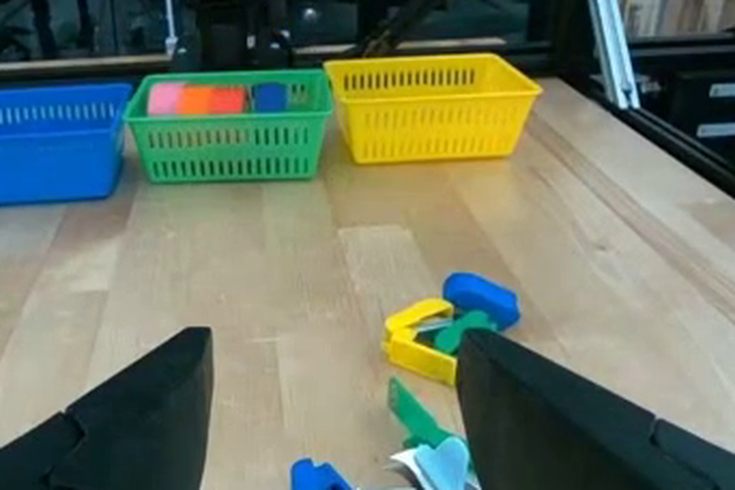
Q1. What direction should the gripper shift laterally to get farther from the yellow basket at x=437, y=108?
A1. left

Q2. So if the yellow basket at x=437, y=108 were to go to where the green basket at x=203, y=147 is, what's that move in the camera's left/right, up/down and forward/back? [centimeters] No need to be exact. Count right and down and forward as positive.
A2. -17, +3, -1

